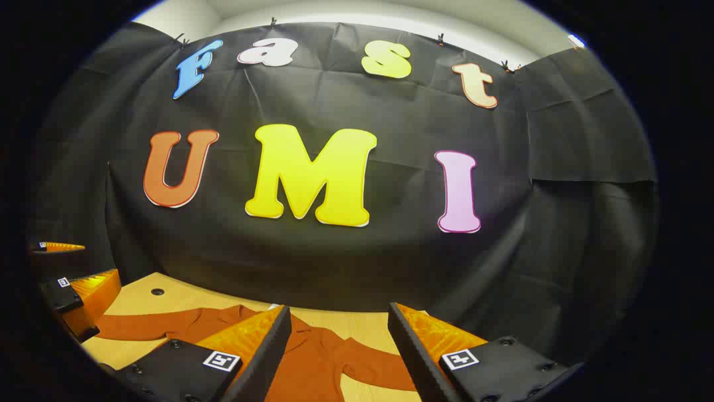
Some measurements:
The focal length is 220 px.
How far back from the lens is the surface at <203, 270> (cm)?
From where the picture was taken, the surface at <203, 270> is about 57.0 cm away.
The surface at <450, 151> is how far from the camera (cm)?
The z-distance from the camera to the surface at <450, 151> is 72.1 cm.
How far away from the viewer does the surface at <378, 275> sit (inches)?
From the viewpoint of this photo, the surface at <378, 275> is 25.8 in away.
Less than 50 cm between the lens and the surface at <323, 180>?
Nope.
